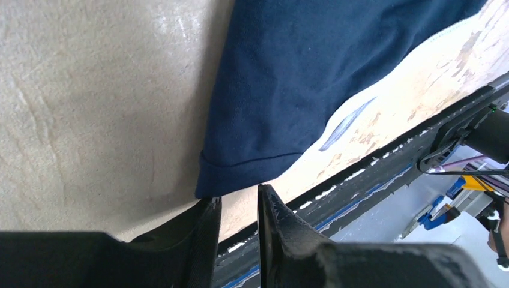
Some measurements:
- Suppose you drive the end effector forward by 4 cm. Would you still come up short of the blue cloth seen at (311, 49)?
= no
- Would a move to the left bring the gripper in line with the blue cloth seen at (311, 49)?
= no
